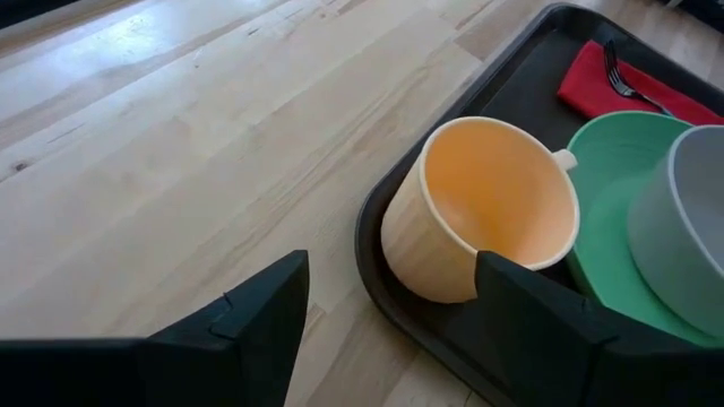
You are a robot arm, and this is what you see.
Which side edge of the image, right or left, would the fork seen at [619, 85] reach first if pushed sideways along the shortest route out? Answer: right
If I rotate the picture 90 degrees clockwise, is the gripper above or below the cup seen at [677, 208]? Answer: above
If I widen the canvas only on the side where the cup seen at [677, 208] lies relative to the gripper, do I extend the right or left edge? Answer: right
